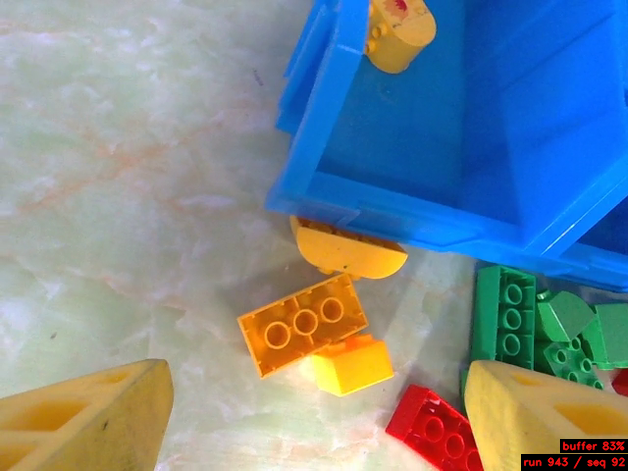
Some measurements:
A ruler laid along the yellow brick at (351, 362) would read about 4.4 cm.
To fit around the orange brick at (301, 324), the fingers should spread 3.1 cm.
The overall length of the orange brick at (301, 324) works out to 6.4 cm.
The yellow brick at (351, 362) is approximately 2.5 cm in width.
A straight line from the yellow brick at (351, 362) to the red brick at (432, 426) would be 6.8 cm long.
